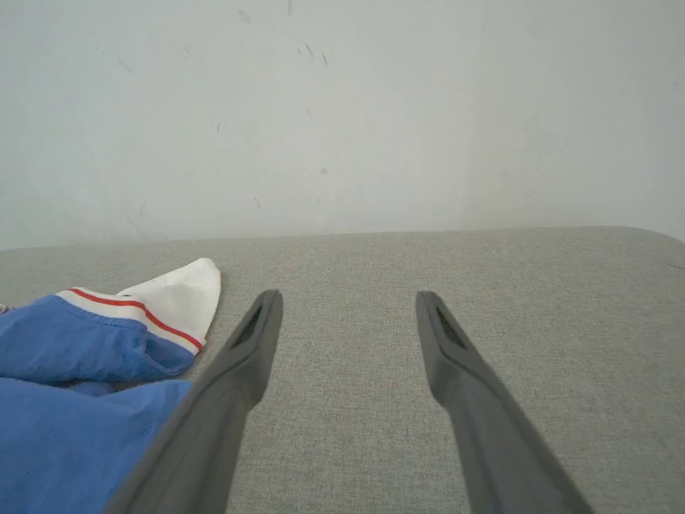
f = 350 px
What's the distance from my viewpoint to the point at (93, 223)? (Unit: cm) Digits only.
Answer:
67.6
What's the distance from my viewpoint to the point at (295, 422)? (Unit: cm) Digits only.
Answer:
21.1
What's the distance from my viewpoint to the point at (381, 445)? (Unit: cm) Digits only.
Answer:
19.3
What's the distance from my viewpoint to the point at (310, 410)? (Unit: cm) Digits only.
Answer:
21.7
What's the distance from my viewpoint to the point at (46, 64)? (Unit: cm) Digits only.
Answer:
51.3
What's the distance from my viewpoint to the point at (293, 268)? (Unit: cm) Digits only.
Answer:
36.6
